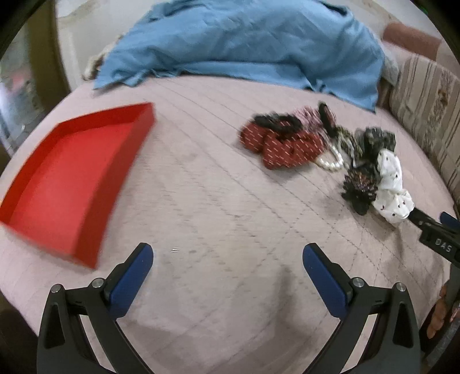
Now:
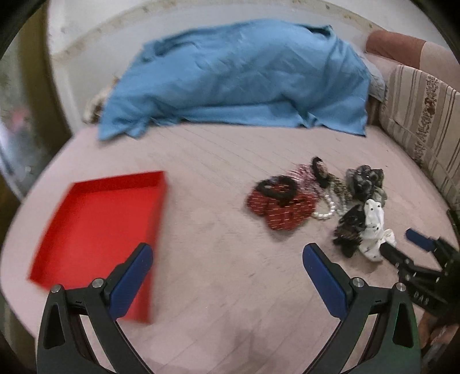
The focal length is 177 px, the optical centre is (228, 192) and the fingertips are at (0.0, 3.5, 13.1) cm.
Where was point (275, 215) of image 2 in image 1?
[273, 151]
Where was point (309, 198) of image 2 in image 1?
[314, 139]
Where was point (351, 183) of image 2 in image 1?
[361, 140]
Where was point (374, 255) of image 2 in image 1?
[392, 213]
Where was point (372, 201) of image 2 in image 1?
[387, 152]
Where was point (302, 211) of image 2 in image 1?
[306, 152]
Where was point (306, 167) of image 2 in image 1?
[312, 110]
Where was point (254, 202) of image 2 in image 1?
[248, 135]
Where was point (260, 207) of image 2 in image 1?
[255, 140]
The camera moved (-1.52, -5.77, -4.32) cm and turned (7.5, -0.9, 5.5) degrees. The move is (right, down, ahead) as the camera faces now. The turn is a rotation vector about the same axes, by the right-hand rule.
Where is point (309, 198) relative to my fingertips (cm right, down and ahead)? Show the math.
Match in image 1: (314, 139)
Lens distortion: too large to triangulate
Depth ≈ 23.6 cm
Right of the camera ≈ 11.7 cm
Down from the camera ≈ 0.9 cm
From the fingertips = (right, down, depth) − fingertips = (11.7, 0.9, 23.6) − (0.0, 3.5, 13.1) = (11.7, -2.6, 10.5) cm
Would closing now pinch that exact spot? no
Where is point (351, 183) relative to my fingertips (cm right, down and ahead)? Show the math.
Match in image 1: (361, 140)
Lens distortion: too large to triangulate
Depth ≈ 26.3 cm
Right of the camera ≈ 22.2 cm
Down from the camera ≈ -1.7 cm
From the fingertips = (right, down, depth) − fingertips = (22.2, -1.7, 26.3) − (0.0, 3.5, 13.1) = (22.2, -5.2, 13.2) cm
Would closing now pinch that exact spot? no
